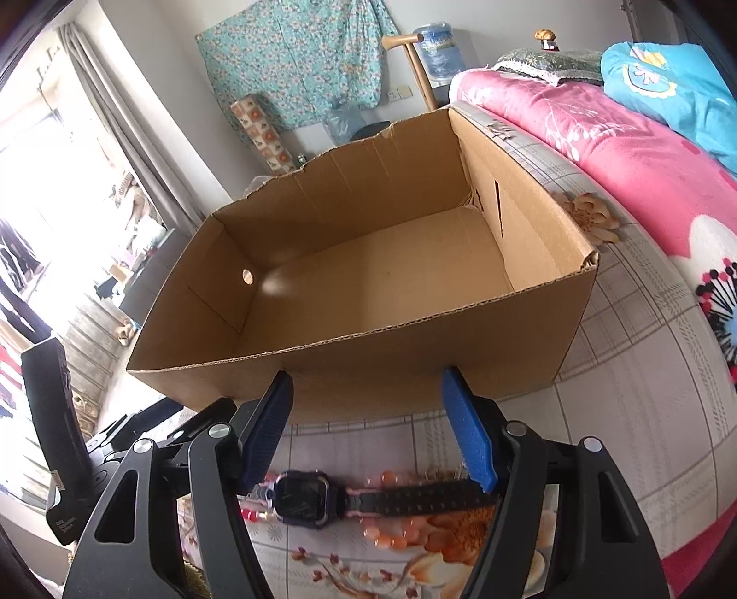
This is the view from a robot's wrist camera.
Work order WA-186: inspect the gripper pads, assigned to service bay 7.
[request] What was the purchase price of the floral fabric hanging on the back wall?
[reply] Cannot be determined from the photo.
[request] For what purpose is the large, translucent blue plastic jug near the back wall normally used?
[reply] Holding drinking water.
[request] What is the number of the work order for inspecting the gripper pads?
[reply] The work order number is WA-186.
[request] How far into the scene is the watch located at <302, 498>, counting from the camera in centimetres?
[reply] 14.3
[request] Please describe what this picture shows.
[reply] An open, empty cardboard box and a watch rest on a patterned sheet in front of a black gripper, with pink bedding and a bright opening in the background.
